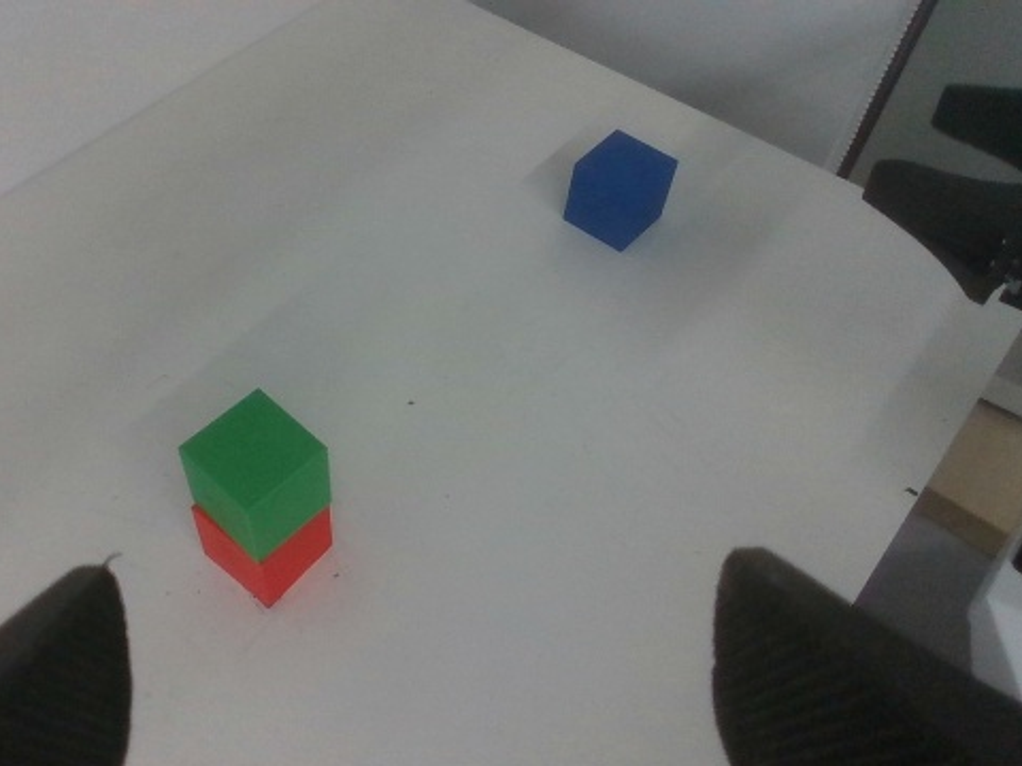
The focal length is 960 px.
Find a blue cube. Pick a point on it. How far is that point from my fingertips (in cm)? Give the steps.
Where the fingertips would meet: pixel (428, 619), depth ≈ 11.9 cm
Blue cube: pixel (620, 188), depth ≈ 62.6 cm
Forward = object depth - fingertip depth = 62.6 - 11.9 = 50.7 cm
Right of the fingertips ≈ 14.1 cm
Down from the fingertips ≈ -15.8 cm
Total distance = sqrt(forward^2 + right^2 + down^2) = sqrt(50.7^2 + 14.1^2 + (-15.8)^2) = 54.9 cm
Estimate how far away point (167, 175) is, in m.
0.712
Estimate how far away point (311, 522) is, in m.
0.490
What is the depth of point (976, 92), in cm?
44.5
